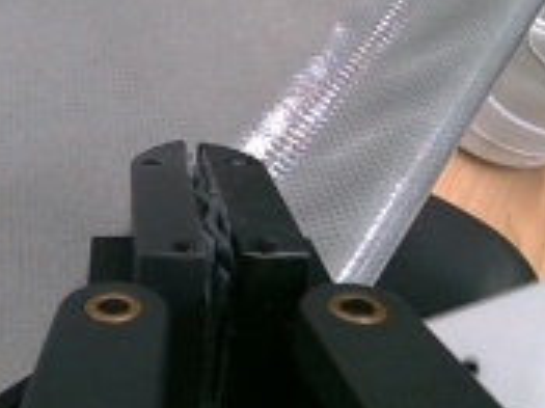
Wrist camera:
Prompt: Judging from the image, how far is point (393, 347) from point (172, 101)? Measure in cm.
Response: 12.1cm

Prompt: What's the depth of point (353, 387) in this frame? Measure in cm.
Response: 6.6cm

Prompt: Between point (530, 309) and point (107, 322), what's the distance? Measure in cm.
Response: 14.4cm

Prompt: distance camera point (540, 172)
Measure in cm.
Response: 45.3cm

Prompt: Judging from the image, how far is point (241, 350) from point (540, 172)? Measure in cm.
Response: 40.2cm

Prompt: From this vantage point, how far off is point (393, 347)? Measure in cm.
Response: 7.3cm

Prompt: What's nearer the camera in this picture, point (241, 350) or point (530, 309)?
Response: point (241, 350)

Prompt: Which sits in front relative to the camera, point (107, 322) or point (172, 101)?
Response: point (107, 322)

